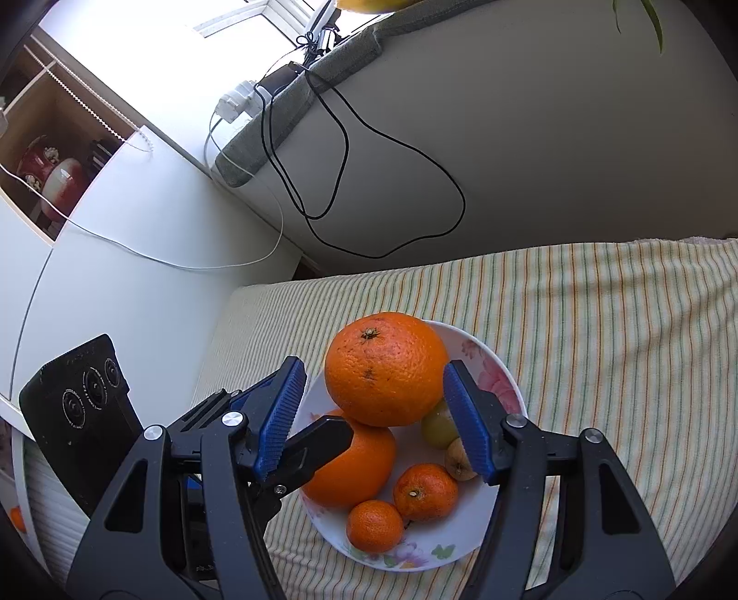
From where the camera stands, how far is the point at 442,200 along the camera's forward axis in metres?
0.416

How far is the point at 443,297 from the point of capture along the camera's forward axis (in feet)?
0.760

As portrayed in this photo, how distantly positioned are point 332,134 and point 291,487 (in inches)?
15.57

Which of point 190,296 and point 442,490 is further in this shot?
point 190,296

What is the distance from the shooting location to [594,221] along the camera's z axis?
331 millimetres

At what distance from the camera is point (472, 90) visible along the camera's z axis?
0.243 m

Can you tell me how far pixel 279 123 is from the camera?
34.4cm

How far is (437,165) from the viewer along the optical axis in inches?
14.19

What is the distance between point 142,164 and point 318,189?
0.380 metres

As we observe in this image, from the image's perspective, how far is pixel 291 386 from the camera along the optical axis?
3.91 inches

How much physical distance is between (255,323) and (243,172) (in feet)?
0.927

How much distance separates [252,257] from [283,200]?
15.9cm

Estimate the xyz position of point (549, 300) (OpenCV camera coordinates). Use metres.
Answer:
(0.126, 0.006, 0.172)

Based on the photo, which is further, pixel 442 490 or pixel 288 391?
pixel 442 490

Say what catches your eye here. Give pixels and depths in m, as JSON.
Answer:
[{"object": "white cabinet", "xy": [139, 240], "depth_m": 0.394}]

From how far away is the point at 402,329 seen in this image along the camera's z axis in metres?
0.153

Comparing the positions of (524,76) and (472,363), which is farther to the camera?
(524,76)

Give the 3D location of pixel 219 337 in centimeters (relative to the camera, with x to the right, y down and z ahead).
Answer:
(-28.4, 8.4, 47.5)
